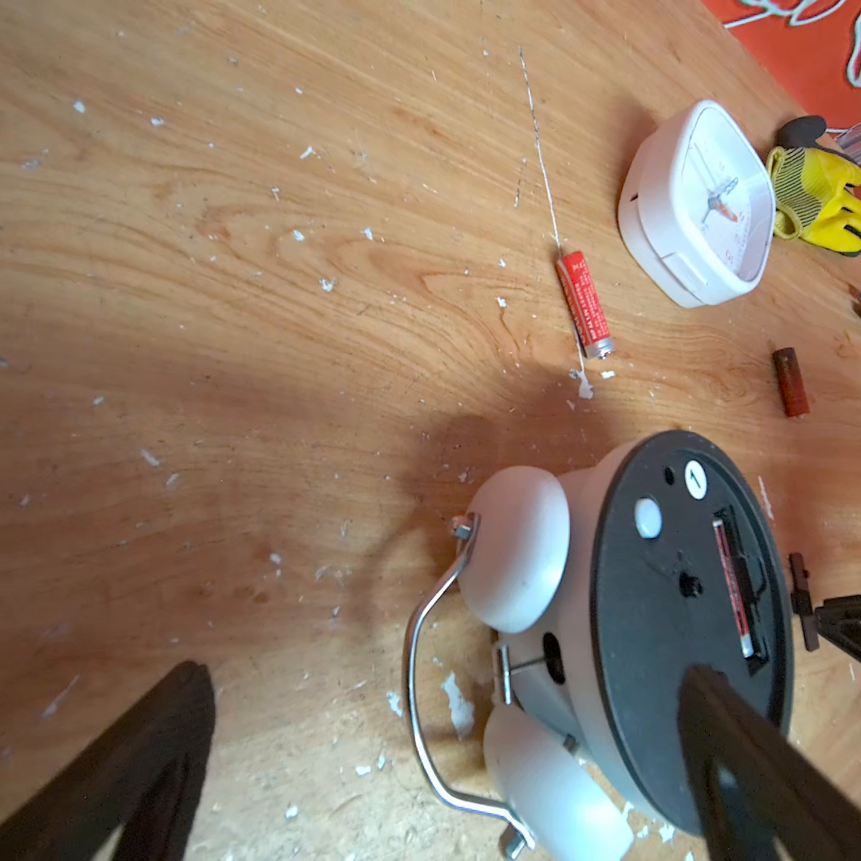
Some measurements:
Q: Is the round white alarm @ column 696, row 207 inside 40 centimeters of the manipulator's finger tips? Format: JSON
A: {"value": true}
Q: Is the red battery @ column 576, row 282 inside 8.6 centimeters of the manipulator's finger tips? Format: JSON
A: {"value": false}
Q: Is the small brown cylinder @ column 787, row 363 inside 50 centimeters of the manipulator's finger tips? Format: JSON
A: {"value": true}
